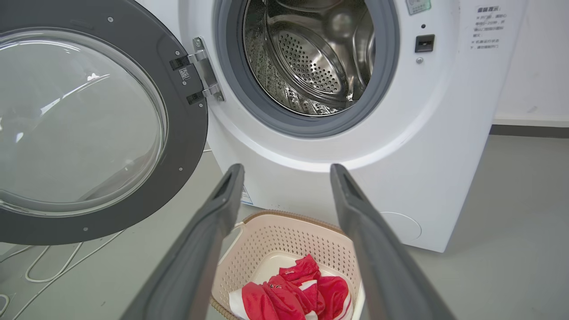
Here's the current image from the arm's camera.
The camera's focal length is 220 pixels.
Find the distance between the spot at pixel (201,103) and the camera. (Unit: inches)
I'd estimate 19.3 in.

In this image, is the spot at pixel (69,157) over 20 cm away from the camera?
yes

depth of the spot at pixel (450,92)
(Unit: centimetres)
It's 30.1 cm away.

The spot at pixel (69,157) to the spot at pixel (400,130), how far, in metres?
Somewhere around 0.578 m.

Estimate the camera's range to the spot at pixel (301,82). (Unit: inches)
Depth: 31.7 in.

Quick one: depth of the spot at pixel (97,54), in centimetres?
Somewhere near 34.5 cm.

